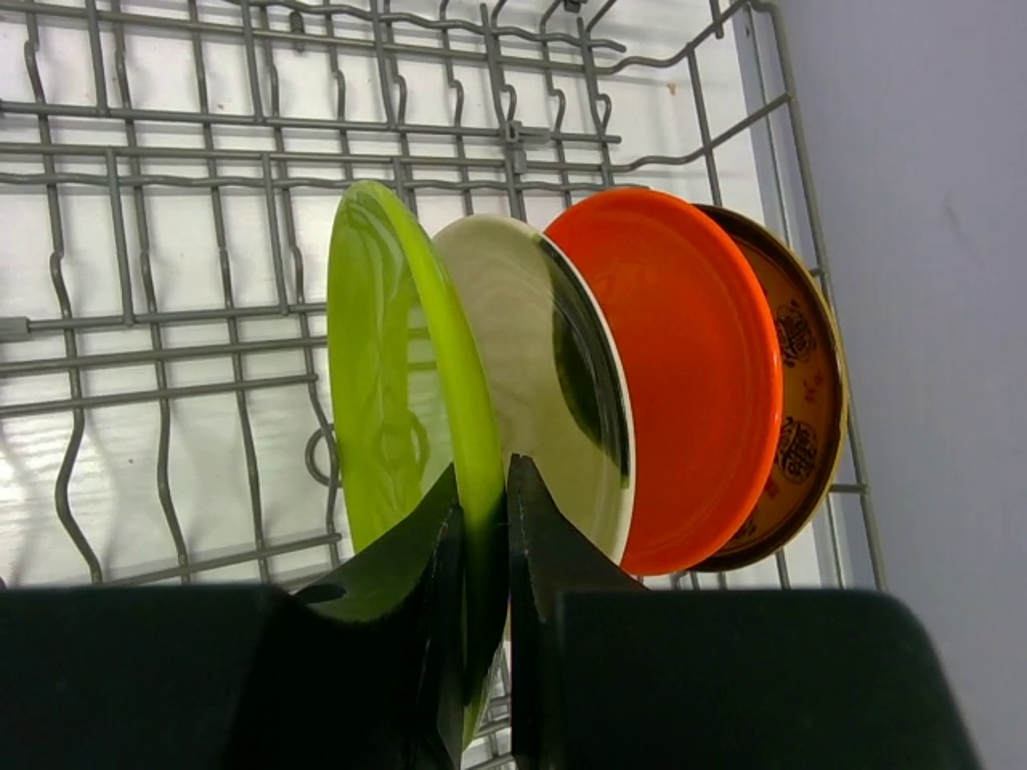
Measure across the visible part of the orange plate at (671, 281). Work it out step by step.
True size: about 13.1 cm
Opposite edges: (639, 190), (720, 546)
Apparent size = sqrt((720 - 639)^2 + (546 - 190)^2) = 365 px
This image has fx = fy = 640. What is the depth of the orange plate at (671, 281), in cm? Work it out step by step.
Depth = focal length * true size / apparent size = 640 * 13.1 / 365 = 23.0 cm
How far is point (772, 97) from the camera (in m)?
0.443
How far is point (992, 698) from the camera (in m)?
0.366
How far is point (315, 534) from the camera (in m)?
0.269
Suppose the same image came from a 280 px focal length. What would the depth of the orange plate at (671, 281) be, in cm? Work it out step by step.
Depth = focal length * true size / apparent size = 280 * 13.1 / 365 = 10.0 cm
